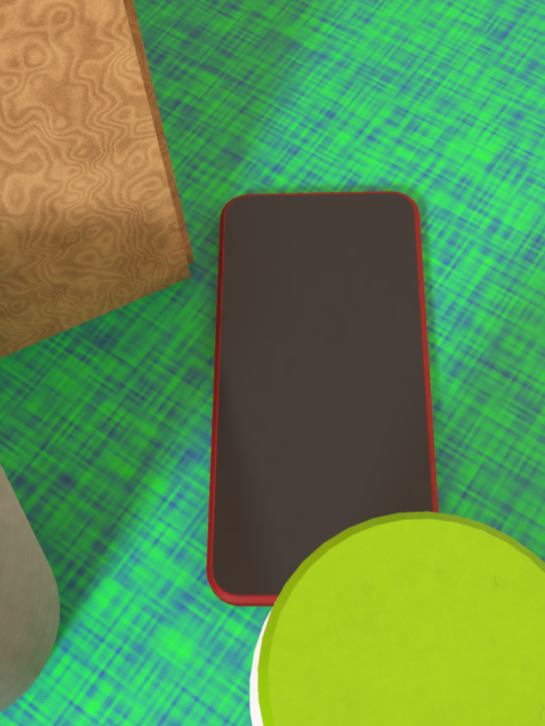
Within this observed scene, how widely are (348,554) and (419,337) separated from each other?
0.518ft

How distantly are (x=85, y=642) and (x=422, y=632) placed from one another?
0.155 m

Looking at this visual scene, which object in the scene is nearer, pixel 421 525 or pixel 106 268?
pixel 421 525

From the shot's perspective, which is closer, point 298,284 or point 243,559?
point 243,559

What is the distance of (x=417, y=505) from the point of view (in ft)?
0.996

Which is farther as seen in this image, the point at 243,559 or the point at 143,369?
the point at 143,369

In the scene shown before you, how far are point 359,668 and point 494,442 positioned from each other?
6.34 inches

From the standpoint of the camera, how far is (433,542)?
0.592ft

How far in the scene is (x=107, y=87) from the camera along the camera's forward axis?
257 mm

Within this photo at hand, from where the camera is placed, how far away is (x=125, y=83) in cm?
25.9

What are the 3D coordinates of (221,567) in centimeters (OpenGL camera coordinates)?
(-1.5, -6.2, -29.8)

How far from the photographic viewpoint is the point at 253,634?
29.8cm

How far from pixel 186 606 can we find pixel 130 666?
2.4cm

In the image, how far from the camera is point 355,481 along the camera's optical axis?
308 millimetres

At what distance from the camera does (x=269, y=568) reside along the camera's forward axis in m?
0.298

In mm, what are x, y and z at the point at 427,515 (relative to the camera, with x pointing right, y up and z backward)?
(29, -28, -184)

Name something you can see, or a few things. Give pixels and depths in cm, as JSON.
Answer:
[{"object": "phone", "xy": [314, 381], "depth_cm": 32.3}]

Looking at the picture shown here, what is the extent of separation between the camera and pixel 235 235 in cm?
34.9
